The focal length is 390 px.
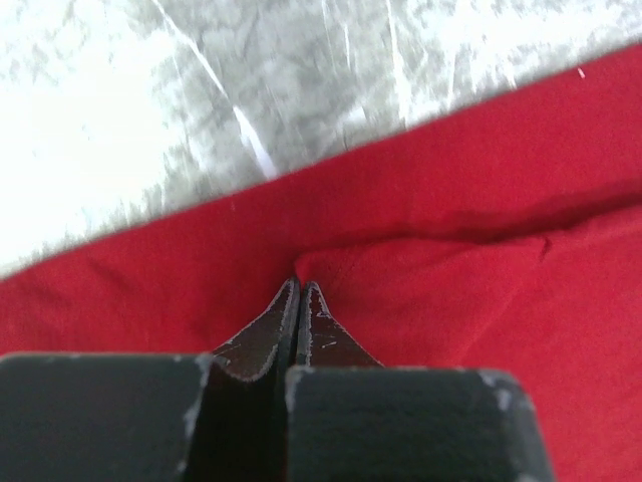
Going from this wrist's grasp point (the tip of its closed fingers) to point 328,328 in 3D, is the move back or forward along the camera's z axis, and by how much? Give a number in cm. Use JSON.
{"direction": "back", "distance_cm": 5.3}

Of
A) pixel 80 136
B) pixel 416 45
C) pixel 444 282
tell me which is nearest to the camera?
pixel 80 136

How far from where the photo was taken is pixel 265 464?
67 millimetres

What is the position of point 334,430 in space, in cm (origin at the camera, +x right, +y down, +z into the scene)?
(0.1, 1.4, 3.0)

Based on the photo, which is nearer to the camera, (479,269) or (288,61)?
(288,61)

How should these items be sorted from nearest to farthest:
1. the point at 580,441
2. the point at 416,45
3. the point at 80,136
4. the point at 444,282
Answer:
the point at 80,136
the point at 416,45
the point at 444,282
the point at 580,441

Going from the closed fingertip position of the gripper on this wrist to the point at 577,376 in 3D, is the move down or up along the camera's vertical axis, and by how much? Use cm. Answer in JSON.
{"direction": "down", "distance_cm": 5.9}

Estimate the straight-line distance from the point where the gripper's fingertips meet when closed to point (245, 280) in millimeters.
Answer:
23

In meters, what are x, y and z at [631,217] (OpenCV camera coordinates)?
(0.157, -0.013, 0.195)

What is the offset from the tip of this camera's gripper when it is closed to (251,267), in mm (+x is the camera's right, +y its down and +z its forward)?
(-20, -9, 0)

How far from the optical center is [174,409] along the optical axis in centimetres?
3.1

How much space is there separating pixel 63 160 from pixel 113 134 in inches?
0.70

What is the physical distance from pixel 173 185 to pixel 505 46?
5.61 inches

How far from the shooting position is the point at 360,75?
14.6 centimetres

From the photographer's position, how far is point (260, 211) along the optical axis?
0.146 m

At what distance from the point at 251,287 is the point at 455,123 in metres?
0.105

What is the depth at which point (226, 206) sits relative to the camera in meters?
0.141

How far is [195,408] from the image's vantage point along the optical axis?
0.034 meters

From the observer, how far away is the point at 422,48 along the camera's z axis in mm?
149

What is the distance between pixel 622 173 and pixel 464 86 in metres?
0.098

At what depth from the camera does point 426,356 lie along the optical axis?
17.9cm

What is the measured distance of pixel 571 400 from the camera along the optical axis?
0.753ft

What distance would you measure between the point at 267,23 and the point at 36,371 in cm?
13.1

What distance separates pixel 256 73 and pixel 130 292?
89 millimetres

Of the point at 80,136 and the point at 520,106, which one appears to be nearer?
the point at 80,136

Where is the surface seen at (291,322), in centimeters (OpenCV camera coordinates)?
(-0.7, 2.1, 10.2)
